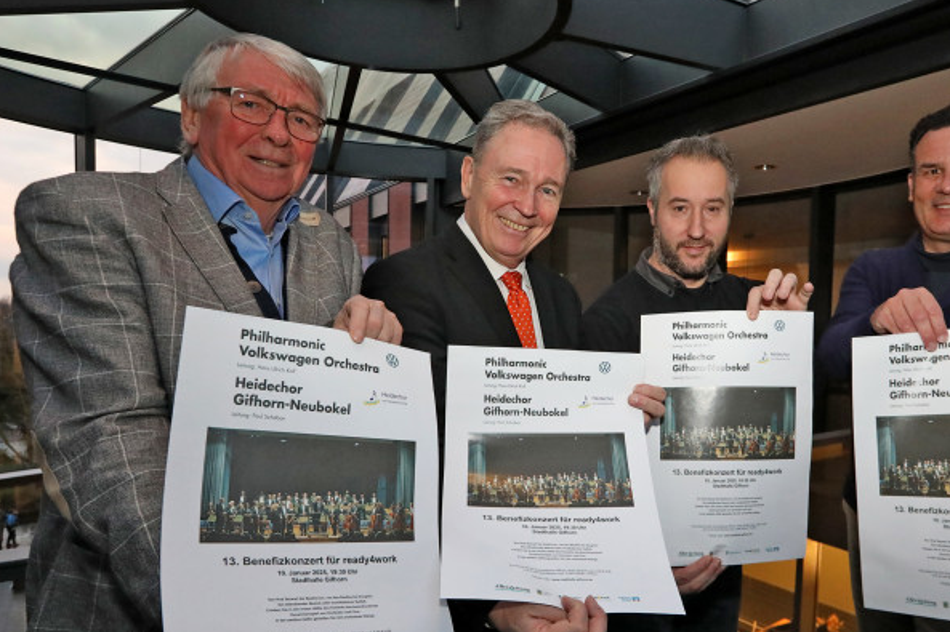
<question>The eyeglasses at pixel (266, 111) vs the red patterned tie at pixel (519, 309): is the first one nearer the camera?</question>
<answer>Yes.</answer>
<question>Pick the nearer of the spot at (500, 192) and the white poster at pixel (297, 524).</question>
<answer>The white poster at pixel (297, 524).</answer>
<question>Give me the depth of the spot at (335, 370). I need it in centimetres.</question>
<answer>Approx. 82.7 centimeters.</answer>
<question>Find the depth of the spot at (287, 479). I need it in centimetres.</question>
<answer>Approx. 79.4 centimeters.</answer>
